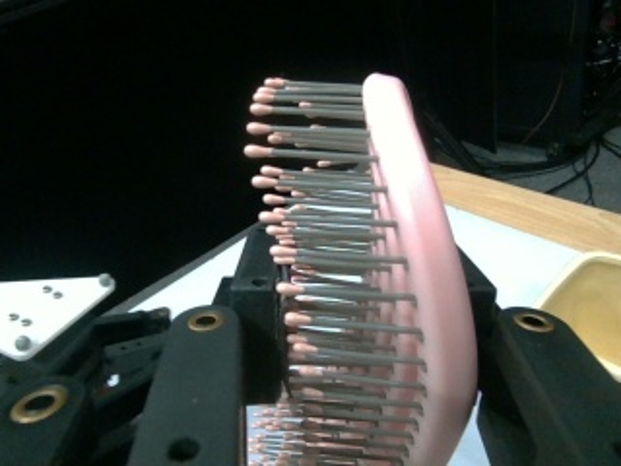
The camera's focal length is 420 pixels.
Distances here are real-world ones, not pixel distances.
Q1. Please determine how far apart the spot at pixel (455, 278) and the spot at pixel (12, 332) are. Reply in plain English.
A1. From the spot at pixel (455, 278) to the spot at pixel (12, 332) it is 22.2 centimeters.

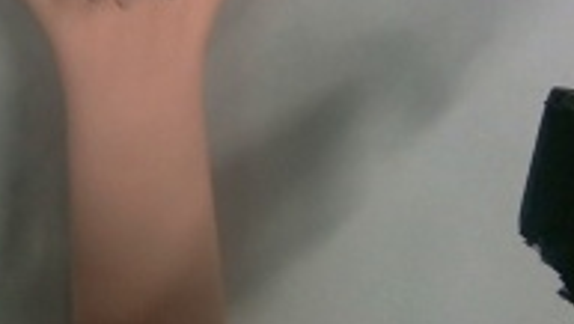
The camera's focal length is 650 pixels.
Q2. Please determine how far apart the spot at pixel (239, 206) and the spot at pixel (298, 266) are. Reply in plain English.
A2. From the spot at pixel (239, 206) to the spot at pixel (298, 266) it is 1.8 centimeters.

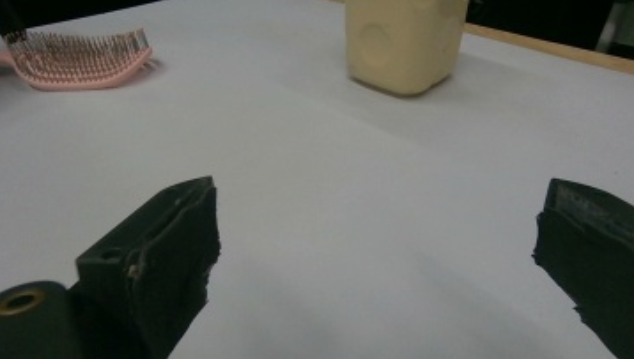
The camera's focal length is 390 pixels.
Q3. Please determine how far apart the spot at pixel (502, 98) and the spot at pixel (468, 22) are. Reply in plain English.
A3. From the spot at pixel (502, 98) to the spot at pixel (468, 22) it is 168.3 centimeters.

